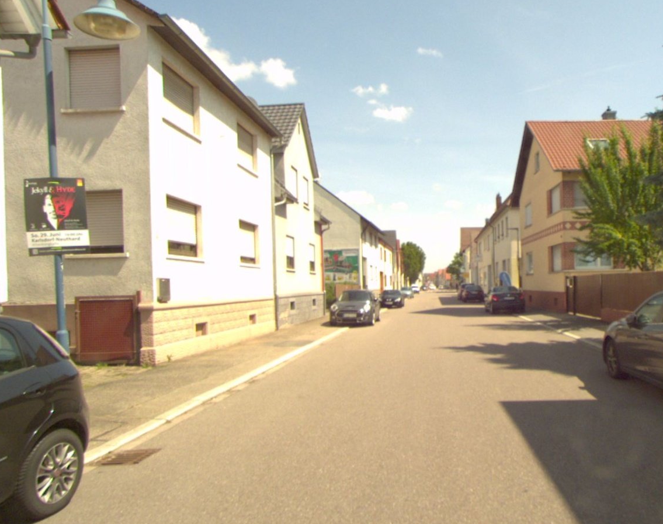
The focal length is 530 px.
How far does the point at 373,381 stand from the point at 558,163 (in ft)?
58.7

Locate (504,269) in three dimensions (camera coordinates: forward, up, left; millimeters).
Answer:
(40905, -534, -14046)

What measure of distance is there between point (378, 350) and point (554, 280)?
14712 millimetres

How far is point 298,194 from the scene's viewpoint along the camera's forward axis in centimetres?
2310

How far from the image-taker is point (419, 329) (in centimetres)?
1870

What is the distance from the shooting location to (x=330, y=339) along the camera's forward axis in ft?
55.9

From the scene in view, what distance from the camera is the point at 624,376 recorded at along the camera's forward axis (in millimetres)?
7053

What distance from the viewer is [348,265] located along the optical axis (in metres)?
43.7

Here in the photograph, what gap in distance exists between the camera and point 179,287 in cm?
1239

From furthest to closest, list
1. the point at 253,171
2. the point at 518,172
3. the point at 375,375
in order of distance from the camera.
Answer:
the point at 518,172 > the point at 253,171 > the point at 375,375

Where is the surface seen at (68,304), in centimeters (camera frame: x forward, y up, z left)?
(1164, -87, 503)

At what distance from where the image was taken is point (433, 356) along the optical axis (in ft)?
38.3

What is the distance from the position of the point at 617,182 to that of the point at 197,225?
12177 mm

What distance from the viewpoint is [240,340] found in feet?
50.7

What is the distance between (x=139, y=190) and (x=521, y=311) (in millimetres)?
19376

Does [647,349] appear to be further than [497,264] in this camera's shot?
No

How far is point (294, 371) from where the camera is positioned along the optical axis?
11.2 m

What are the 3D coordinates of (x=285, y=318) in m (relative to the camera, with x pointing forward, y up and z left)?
(20.09, -2.09, 1.49)

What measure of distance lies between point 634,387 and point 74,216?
7.82 metres

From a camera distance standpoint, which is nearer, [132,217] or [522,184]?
[132,217]

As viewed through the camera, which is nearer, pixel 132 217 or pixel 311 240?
pixel 132 217

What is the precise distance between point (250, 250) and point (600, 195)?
11.6 metres

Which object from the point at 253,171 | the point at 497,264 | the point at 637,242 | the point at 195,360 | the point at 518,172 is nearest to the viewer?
the point at 195,360
